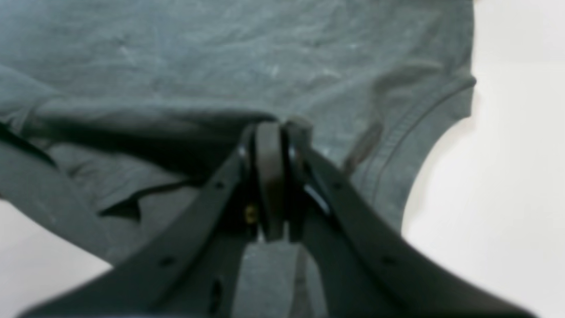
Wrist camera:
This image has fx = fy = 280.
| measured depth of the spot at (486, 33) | 0.20 metres |
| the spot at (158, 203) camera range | 0.17 metres |
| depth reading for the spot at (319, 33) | 0.20 metres |
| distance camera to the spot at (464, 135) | 0.19 metres |
